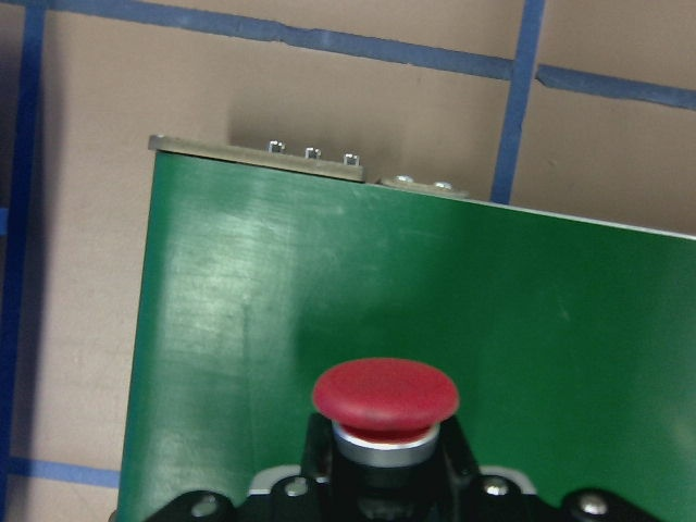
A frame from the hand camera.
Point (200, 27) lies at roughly 24.5 cm from the camera.
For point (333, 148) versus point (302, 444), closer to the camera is point (302, 444).
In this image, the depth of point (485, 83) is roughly 24.9 cm.
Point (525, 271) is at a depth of 19.0 cm.
